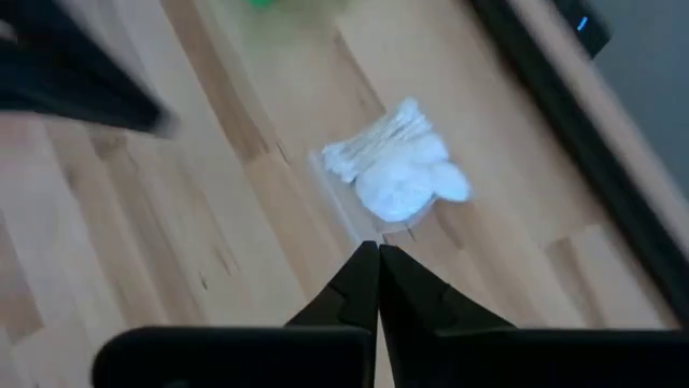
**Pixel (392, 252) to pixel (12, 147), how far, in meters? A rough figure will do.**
around 0.46 m

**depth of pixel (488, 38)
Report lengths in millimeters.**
around 262 mm

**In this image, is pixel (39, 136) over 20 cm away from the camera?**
yes

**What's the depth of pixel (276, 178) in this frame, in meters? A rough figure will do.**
around 0.30 m

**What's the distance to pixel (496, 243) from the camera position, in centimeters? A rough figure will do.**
around 26 cm

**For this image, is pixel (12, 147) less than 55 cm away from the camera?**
yes

